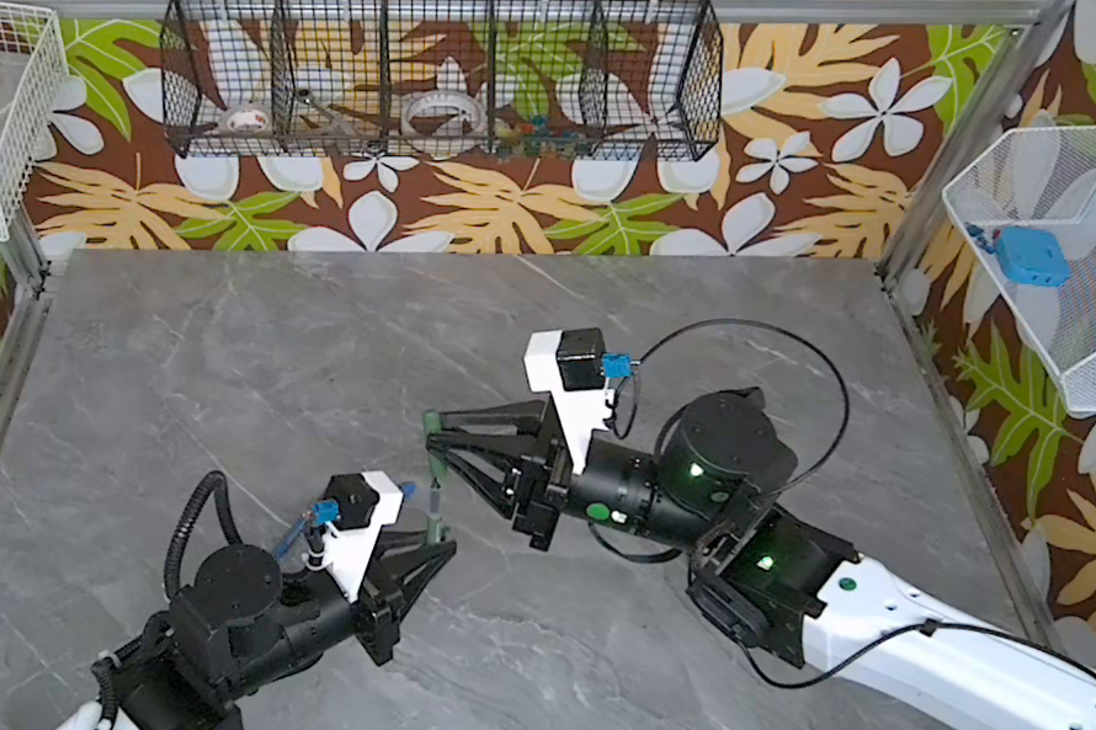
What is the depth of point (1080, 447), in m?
0.91
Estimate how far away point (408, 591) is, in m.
0.72
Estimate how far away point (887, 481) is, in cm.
102.4
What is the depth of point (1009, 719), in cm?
46.8
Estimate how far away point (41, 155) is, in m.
1.14
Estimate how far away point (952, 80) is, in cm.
104.6
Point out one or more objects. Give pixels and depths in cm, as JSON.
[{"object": "blue object in basket", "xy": [1028, 252], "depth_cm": 87.3}, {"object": "black wire basket", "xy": [285, 59], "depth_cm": 99.1}]
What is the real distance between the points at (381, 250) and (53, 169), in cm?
43.6
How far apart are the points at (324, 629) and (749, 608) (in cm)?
29.3
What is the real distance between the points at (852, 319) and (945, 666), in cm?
77.5
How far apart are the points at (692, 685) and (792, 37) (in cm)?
70.2
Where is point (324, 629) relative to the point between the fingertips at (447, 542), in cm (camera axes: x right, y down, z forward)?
-9.2, 4.7, -7.9
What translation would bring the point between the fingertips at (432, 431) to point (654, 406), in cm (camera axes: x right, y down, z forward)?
13.9, -2.2, -7.4
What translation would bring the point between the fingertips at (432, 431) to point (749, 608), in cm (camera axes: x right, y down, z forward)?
19.4, 10.3, -8.6
